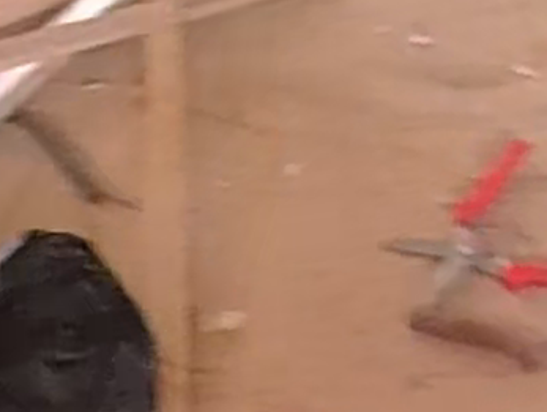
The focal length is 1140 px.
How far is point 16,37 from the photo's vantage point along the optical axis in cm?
102.3

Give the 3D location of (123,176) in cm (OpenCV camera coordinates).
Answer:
(-12.4, -2.5, 94.1)

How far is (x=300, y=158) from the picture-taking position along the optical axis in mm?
938

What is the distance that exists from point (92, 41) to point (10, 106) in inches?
3.87

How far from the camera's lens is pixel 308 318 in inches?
33.81

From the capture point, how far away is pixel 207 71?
98.8 centimetres

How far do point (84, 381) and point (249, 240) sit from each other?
0.620ft

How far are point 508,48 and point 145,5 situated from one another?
13.33 inches

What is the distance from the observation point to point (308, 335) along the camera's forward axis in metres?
0.848

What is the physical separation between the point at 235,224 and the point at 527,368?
0.791ft

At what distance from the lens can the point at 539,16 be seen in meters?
1.130

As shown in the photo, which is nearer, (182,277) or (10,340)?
(10,340)

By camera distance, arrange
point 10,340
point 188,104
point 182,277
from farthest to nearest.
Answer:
1. point 188,104
2. point 182,277
3. point 10,340

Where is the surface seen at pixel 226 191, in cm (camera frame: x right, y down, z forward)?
(-3.8, -1.1, 91.5)

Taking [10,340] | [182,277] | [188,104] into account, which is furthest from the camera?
[188,104]

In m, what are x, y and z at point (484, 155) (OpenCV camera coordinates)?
(0.167, -0.039, 0.947)

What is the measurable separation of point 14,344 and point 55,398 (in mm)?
47

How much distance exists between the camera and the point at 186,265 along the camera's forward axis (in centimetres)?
87.6

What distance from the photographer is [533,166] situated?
3.183 feet

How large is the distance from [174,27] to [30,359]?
14.76 inches

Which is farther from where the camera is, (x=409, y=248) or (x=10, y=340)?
(x=409, y=248)

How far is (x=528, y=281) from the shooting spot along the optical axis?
0.871 meters
